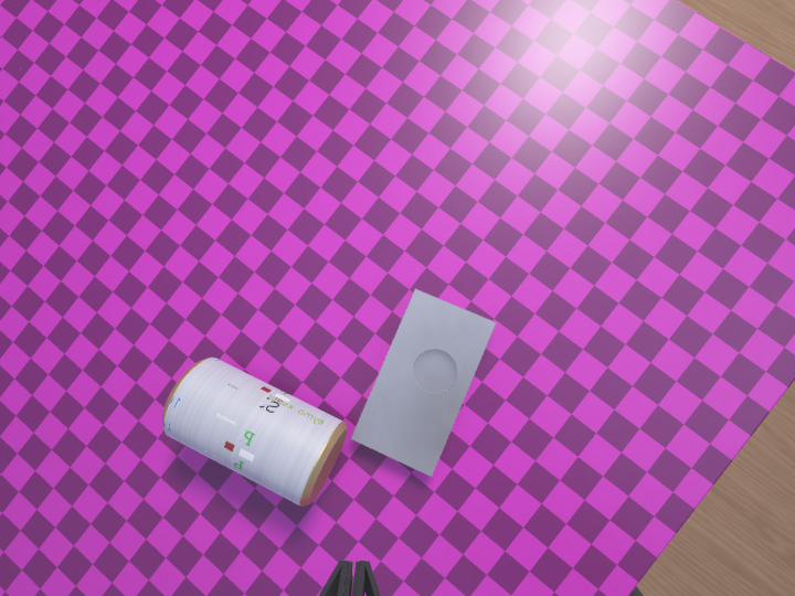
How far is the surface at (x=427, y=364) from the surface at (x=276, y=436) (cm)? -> approximately 12 cm
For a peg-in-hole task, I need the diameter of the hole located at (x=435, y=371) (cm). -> approximately 3 cm
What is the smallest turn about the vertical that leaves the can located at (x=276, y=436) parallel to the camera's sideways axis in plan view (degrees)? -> approximately 25°
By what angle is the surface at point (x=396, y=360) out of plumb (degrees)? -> approximately 90°
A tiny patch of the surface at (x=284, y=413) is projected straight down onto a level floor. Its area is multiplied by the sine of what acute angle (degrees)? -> approximately 40°
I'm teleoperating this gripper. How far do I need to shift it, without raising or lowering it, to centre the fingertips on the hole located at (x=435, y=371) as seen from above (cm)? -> approximately 5 cm
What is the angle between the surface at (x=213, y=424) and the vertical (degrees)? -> approximately 88°
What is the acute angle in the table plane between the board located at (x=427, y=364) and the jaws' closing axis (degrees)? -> approximately 68°
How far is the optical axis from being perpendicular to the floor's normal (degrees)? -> approximately 81°
